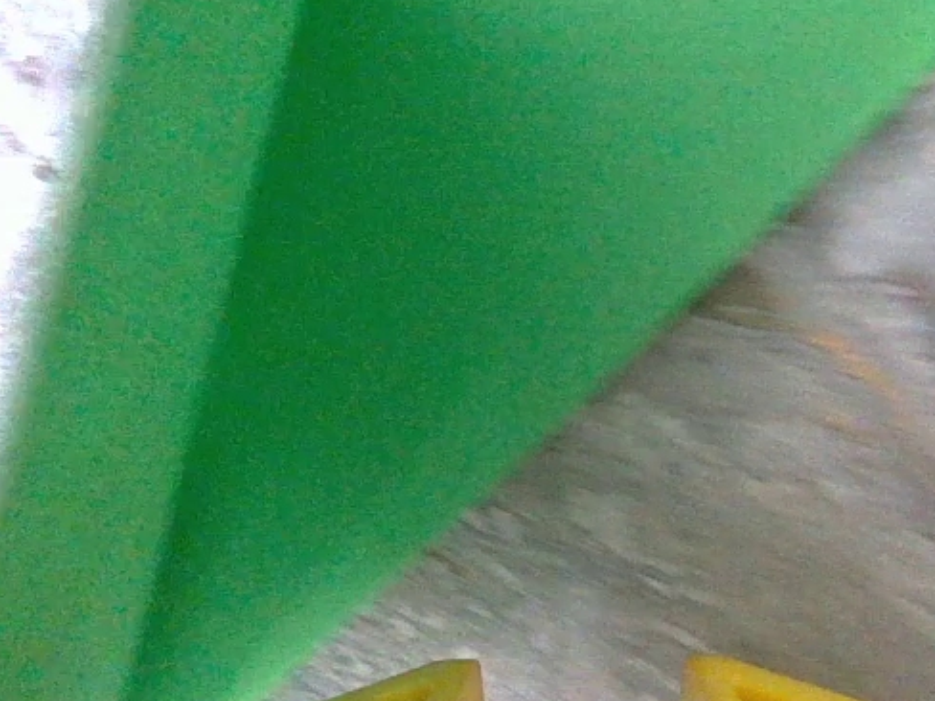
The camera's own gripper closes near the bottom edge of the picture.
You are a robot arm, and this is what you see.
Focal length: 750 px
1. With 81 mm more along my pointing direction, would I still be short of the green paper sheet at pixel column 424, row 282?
No.
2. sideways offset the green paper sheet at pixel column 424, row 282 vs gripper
0.022 m to the left.
